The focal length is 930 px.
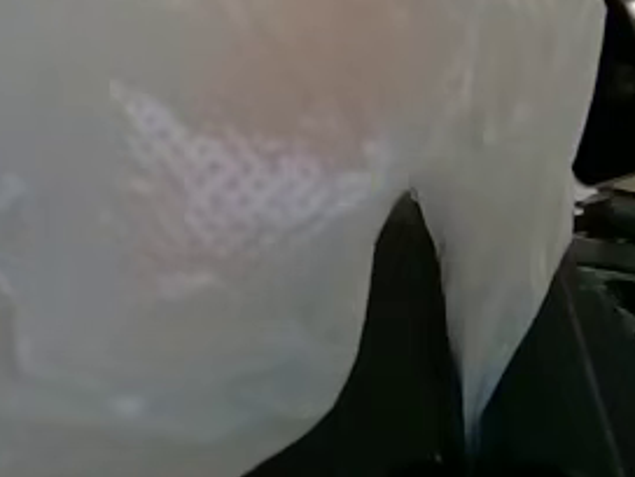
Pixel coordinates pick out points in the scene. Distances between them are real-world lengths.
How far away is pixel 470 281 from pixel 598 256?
0.342ft

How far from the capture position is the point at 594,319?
0.069 m

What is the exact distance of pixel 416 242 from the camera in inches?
2.80

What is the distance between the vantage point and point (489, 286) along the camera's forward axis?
7.0cm

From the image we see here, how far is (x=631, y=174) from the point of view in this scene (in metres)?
0.181

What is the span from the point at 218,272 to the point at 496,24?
3.1cm

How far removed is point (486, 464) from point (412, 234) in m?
0.018

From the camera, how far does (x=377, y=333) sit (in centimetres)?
6.7

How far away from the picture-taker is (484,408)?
6.6cm

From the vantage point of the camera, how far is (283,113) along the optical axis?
0.241 feet

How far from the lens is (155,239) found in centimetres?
7.3

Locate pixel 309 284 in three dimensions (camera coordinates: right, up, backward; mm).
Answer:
(-1, -3, -71)

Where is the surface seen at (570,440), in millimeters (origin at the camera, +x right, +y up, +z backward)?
(17, -13, -62)

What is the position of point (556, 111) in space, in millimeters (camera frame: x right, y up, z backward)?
(20, 11, -77)

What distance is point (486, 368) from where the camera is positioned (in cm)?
6.8
